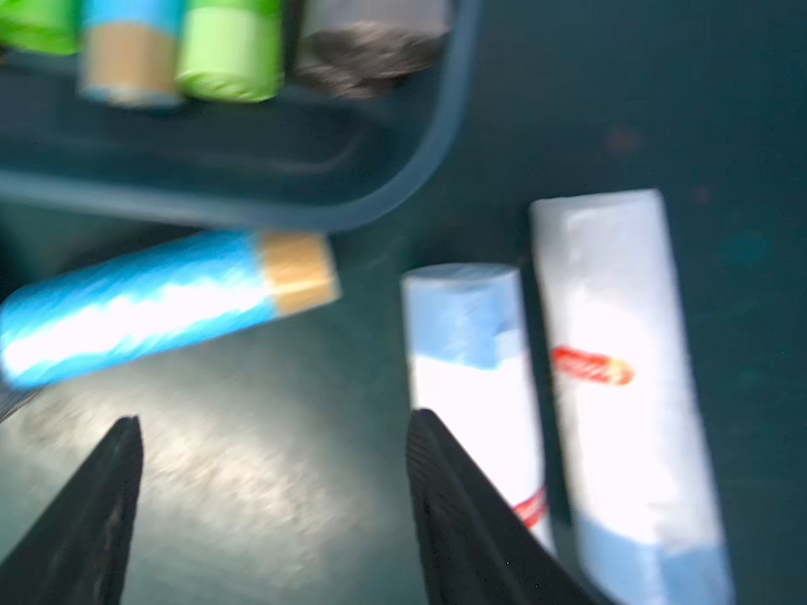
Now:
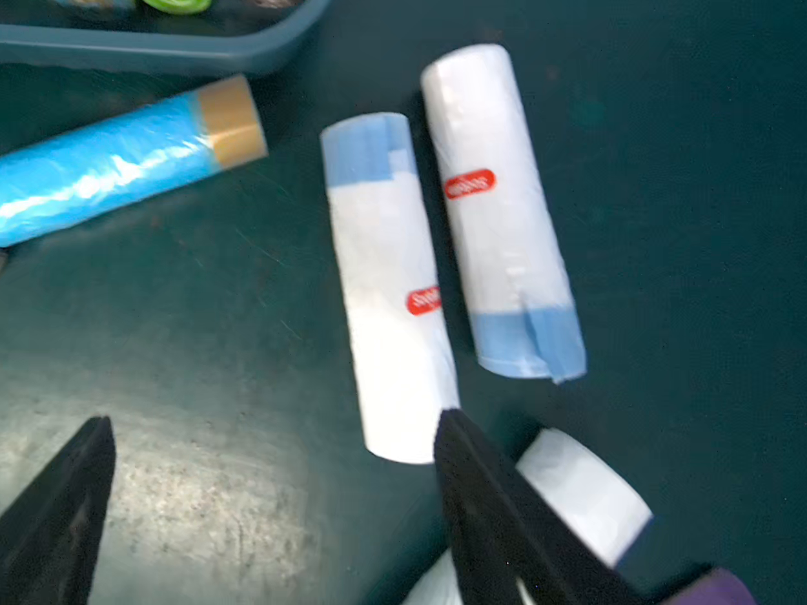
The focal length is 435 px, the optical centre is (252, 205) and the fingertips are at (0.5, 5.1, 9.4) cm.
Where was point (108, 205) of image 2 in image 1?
[158, 351]
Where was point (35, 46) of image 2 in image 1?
[70, 198]
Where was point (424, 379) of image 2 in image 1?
out of view
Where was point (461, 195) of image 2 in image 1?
[581, 377]
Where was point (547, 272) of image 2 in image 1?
[694, 502]
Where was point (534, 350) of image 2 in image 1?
[668, 597]
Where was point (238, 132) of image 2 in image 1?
[307, 285]
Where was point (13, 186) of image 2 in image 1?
[53, 333]
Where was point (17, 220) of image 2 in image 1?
[57, 369]
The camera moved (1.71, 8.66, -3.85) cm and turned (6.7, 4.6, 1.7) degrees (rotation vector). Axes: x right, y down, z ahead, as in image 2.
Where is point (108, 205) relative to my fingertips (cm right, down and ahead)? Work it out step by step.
In image 1: (158, 351)
Lens distortion: small
Without the rotation = (158, 351) rotated by (-6.7, -4.6, -1.7) degrees = (121, 418)
Parallax in y = 418 - 205 = 213 px
Pixels from centre = 418 - 205 = 213 px
Depth = (focal length · move down - pixels from centre · move ahead) / parallax = (435 · 8.66 - 213 · (-3.85)) / 213 = (3767.1 - (-820.05)) / 213 = 4587.15 / 213 = 21.5 cm
Right of the camera = (x - centre x) · depth / focal length = (108 - 252) · 21.5 / 435 = -7.1 cm
Down from the camera = (y - centre y) · depth / focal length = (205 - 205) · 21.5 / 435 = 0.0 cm
From the fingertips = (right, down, depth) - fingertips = (-7.1, 0.0, 21.5) - (0.5, 5.1, 9.4) = (-7.6, -5.1, 12.1) cm
Between the fingers? no
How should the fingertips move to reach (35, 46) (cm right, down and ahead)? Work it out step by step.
In image 1: (70, 198)
Lens distortion: small
Without the rotation = (70, 198) rotated by (-6.7, -4.6, -1.7) degrees = (27, 256)
Parallax in y = 256 - 46 = 210 px
Pixels from centre = 256 - 205 = 51 px
Depth = (focal length · move down - pixels from centre · move ahead) / parallax = (435 · 8.66 - 51 · (-3.85)) / 210 = (3767.1 - (-196.35)) / 210 = 3963.45 / 210 = 18.9 cm
Right of the camera ≈ -9.5 cm
Down from the camera ≈ -6.4 cm
From the fingertips = (right, down, depth) - fingertips = (-9.5, -6.4, 18.9) - (0.5, 5.1, 9.4) = (-10.0, -11.5, 9.5) cm
Between the fingers? no
